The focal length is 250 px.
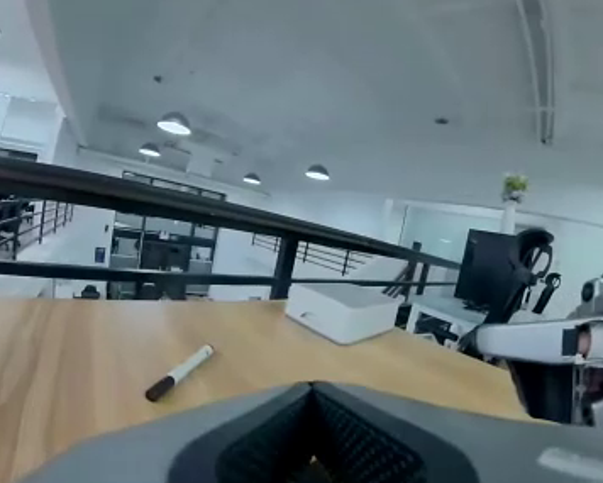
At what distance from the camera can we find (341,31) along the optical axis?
2.75m

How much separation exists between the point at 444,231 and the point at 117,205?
5676mm

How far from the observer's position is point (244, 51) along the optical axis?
10.936 ft

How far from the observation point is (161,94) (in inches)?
172.54

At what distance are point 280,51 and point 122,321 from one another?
410.0 cm

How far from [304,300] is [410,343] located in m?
0.30

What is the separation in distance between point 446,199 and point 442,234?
849 millimetres

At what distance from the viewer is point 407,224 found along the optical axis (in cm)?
559.5

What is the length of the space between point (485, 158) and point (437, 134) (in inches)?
40.82

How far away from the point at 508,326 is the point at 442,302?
4.994 feet

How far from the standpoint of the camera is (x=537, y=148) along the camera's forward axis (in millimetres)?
3425

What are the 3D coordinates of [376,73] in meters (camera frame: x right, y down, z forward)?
(1.107, -2.535, 3.409)

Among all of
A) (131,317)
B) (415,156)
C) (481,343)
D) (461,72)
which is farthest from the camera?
(415,156)

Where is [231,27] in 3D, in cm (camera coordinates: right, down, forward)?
(-94.6, -287.0, 284.8)

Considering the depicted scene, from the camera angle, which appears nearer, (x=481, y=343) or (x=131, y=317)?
(x=481, y=343)

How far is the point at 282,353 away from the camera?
0.43 metres

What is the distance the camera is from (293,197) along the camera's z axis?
22.853ft

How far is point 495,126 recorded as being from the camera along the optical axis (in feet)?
12.09

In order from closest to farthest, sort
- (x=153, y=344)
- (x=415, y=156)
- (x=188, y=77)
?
(x=153, y=344)
(x=188, y=77)
(x=415, y=156)

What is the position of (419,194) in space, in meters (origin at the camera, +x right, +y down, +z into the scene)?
(2.392, -0.992, 4.919)

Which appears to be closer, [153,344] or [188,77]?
[153,344]

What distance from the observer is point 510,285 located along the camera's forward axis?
0.63m

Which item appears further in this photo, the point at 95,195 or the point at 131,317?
the point at 95,195
